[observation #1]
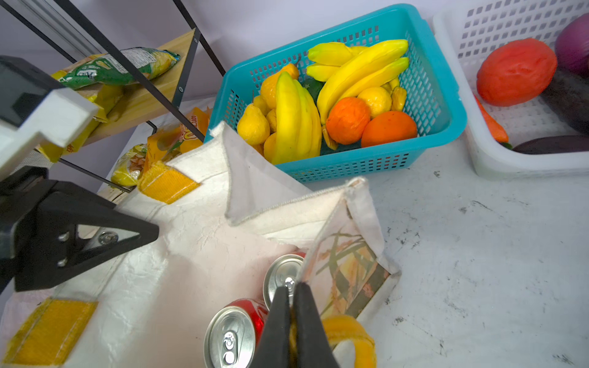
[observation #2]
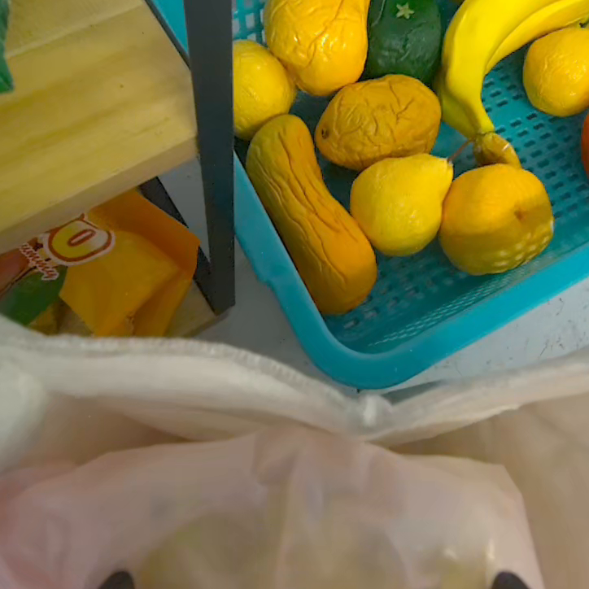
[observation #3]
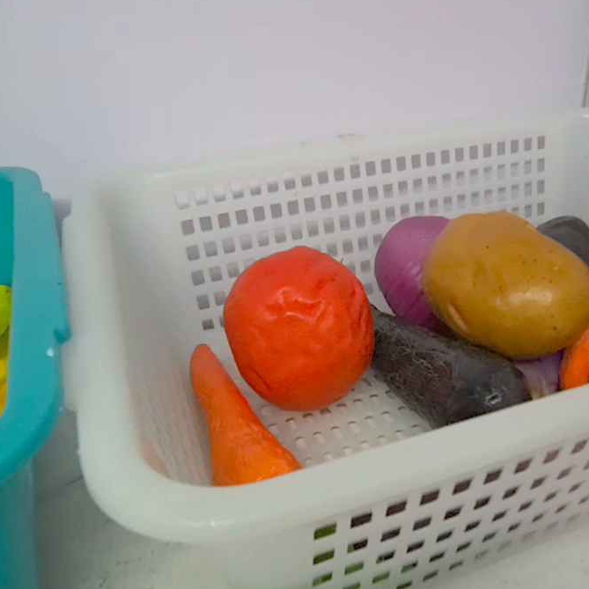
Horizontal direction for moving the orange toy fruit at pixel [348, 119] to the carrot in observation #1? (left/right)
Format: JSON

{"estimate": "right"}

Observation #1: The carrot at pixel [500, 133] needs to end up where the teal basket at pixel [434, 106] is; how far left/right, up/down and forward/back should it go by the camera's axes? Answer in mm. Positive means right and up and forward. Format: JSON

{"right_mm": -85, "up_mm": 30, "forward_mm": -5}

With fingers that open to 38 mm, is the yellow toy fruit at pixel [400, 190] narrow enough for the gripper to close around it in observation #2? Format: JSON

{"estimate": false}

